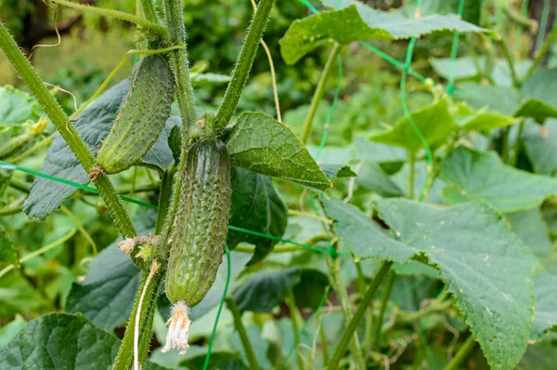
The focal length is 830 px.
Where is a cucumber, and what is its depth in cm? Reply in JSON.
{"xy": [200, 223], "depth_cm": 43.3}
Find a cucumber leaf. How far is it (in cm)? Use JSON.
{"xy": [273, 151], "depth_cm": 44.9}
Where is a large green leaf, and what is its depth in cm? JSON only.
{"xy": [94, 138], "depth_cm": 52.7}
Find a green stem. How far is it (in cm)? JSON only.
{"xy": [319, 93], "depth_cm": 69.4}
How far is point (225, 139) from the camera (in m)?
0.47
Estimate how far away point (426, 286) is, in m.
0.95
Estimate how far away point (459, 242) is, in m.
0.62
